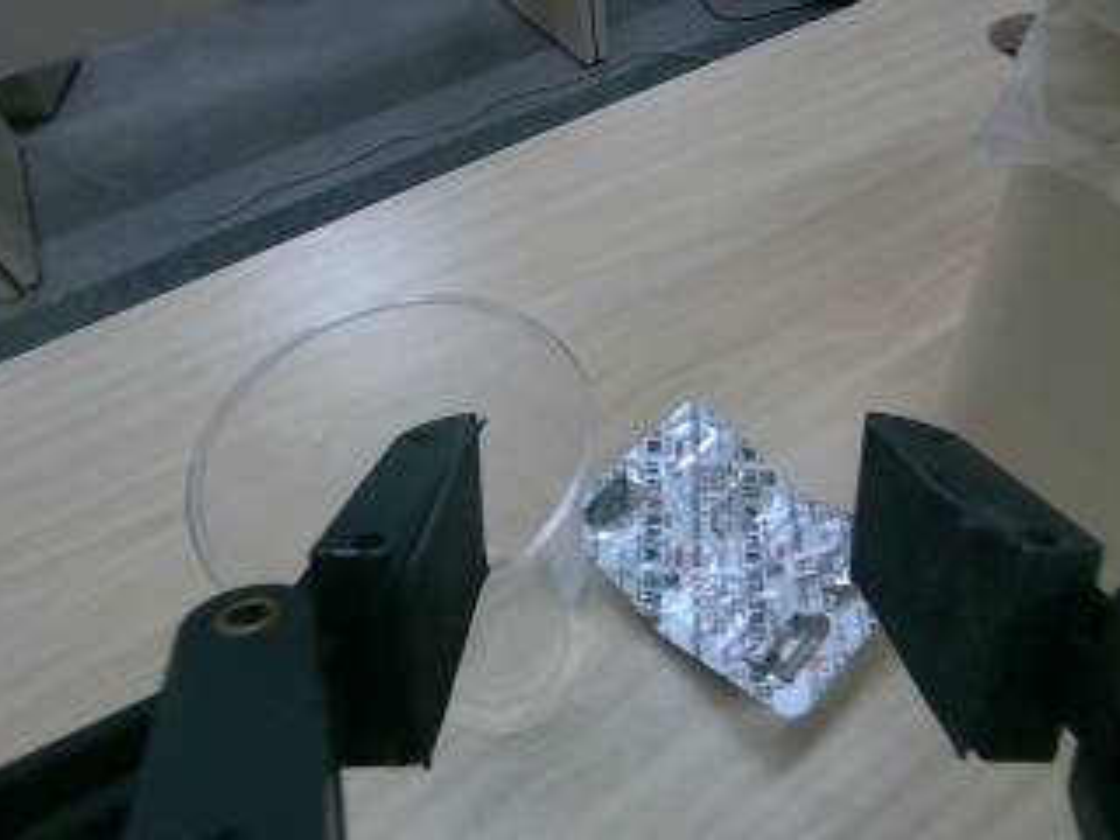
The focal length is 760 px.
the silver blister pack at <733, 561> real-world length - 7.8 cm
